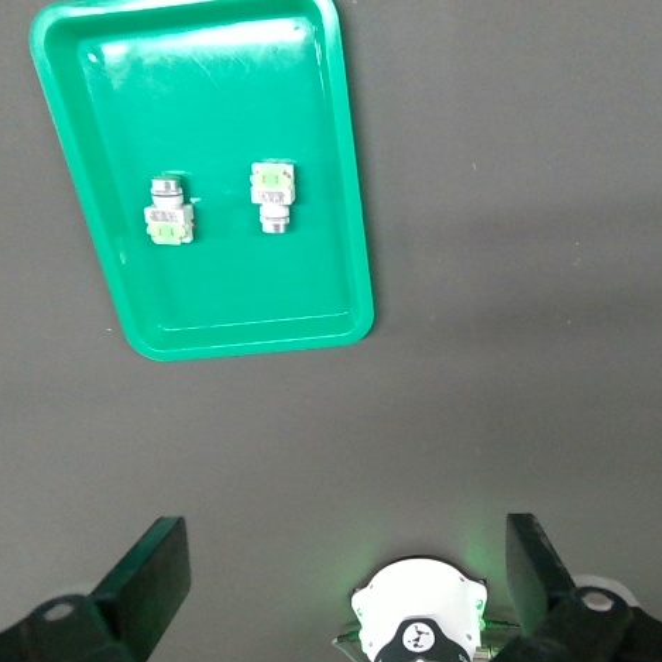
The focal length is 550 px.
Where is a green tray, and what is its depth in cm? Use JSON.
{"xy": [212, 98], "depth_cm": 50.1}
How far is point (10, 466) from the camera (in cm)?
68.3
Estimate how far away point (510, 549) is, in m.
0.15
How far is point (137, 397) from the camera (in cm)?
63.8
